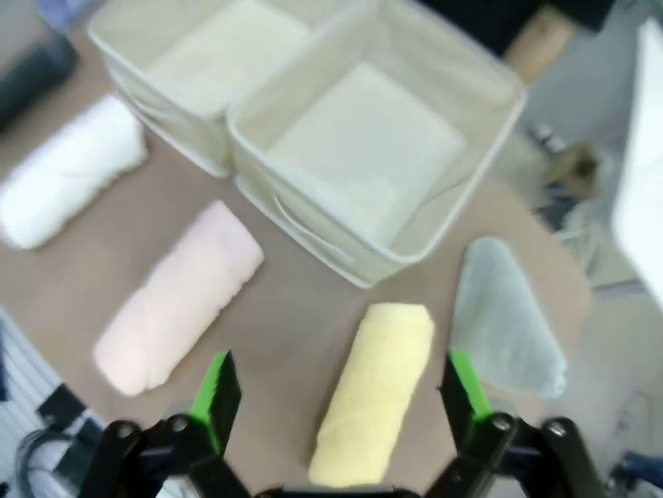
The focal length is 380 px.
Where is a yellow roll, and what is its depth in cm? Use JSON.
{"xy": [376, 394], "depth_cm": 36.6}
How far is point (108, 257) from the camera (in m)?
0.402
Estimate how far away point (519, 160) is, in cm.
163.4
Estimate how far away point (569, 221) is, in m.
1.089
